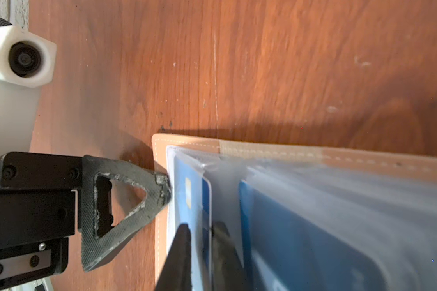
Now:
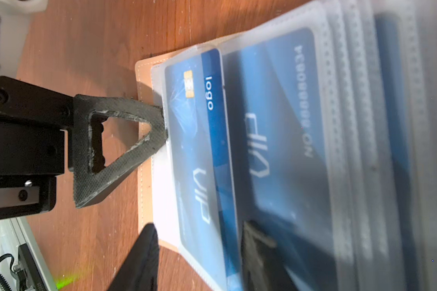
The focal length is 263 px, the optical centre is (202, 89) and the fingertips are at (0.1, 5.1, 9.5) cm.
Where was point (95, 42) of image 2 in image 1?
[111, 94]
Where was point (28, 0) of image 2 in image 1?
[34, 76]
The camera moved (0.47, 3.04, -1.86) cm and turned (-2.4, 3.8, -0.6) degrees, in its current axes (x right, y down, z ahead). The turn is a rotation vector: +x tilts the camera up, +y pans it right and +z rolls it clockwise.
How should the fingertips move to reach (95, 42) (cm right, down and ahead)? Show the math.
In image 1: (111, 94)
Lens distortion: small, but non-square pixels can throw off triangulation
Depth ≈ 21.4 cm
Right of the camera ≈ -8.7 cm
Down from the camera ≈ -3.6 cm
Offset = (right, down, depth) - fingertips = (-8.7, -3.6, 21.4) - (0.1, 5.1, 9.5) = (-8.8, -8.7, 11.9) cm
If I closed now, would that point be between the fingertips? no
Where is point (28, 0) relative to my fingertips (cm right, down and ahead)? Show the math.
In image 1: (34, 76)
Lens distortion: small, but non-square pixels can throw off triangulation
Depth ≈ 15.7 cm
Right of the camera ≈ -10.4 cm
Down from the camera ≈ -4.9 cm
Offset = (right, down, depth) - fingertips = (-10.4, -4.9, 15.7) - (0.1, 5.1, 9.5) = (-10.5, -10.0, 6.2) cm
If I closed now, would that point be between the fingertips? no
